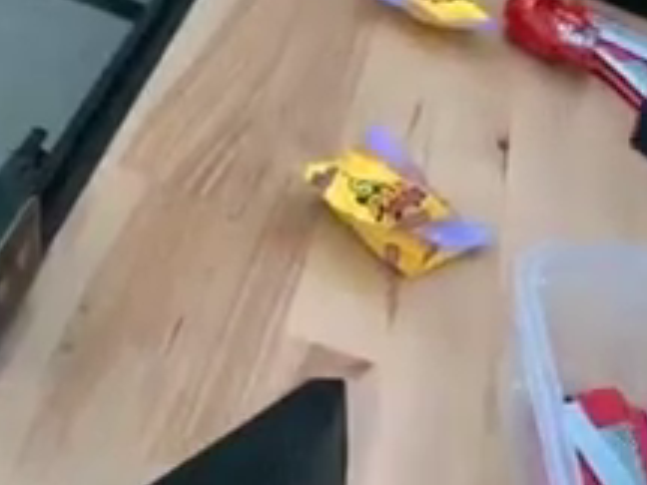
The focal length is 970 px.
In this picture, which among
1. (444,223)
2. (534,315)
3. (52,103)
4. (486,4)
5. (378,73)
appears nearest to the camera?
(534,315)

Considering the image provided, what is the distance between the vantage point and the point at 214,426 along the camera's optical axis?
355 mm

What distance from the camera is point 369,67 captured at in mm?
539

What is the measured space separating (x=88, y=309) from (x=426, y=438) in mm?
137

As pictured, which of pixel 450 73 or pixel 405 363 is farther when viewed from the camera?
pixel 450 73

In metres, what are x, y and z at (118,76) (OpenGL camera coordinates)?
(-0.094, 0.078, -0.471)

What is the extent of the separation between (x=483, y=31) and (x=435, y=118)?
0.357 ft

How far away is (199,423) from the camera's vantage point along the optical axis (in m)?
0.354

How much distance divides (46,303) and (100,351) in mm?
28

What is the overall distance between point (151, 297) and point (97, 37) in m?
1.500

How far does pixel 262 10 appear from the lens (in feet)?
1.787

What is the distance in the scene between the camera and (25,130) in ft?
5.207

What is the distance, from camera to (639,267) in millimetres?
385

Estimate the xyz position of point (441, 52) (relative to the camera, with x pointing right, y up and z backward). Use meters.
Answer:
(0.071, 0.112, -0.571)

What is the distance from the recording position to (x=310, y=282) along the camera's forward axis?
16.33 inches

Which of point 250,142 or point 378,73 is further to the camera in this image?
point 378,73

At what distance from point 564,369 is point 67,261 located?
21.0cm

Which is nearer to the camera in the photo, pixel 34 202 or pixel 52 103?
pixel 34 202

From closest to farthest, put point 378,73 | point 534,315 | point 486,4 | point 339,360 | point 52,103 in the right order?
point 534,315 → point 339,360 → point 378,73 → point 486,4 → point 52,103

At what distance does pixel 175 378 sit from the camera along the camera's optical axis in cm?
36.4

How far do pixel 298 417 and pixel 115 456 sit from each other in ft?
0.856

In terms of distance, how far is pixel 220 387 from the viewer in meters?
0.367

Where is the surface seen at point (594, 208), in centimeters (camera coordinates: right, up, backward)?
(14.6, 1.9, -50.9)
